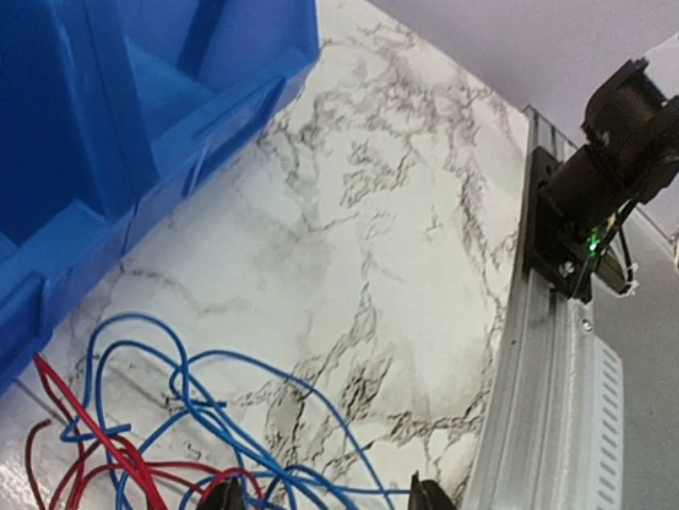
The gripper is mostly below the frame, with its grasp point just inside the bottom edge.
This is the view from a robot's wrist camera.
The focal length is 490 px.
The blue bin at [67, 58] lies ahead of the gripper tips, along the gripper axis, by 5.2 cm.
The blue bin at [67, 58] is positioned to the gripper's left.
